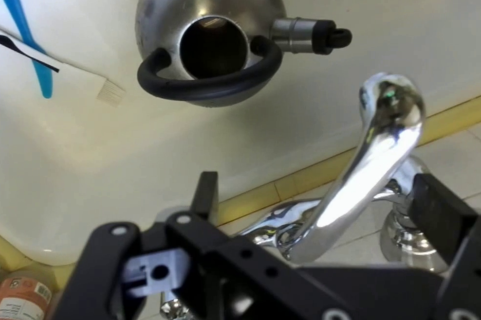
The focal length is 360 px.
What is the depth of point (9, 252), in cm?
46.6
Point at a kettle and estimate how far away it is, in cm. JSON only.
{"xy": [217, 33], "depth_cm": 39.6}
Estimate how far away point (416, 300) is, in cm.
8.4
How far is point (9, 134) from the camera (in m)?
0.50
